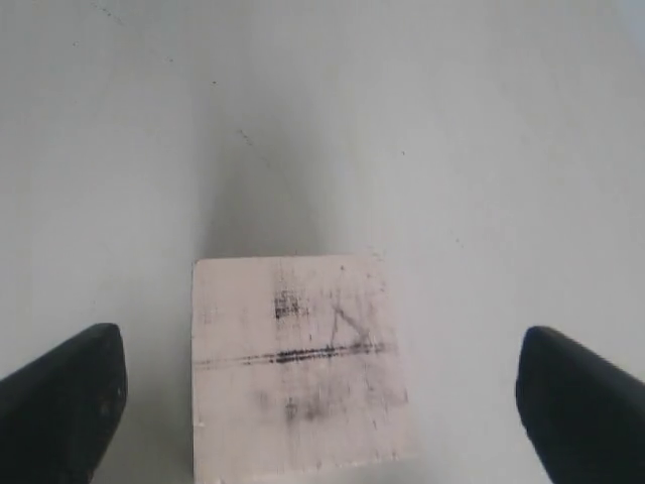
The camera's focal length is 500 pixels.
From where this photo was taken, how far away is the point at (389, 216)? 301 mm.
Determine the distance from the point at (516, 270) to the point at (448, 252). 44 mm.
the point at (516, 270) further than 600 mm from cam No.
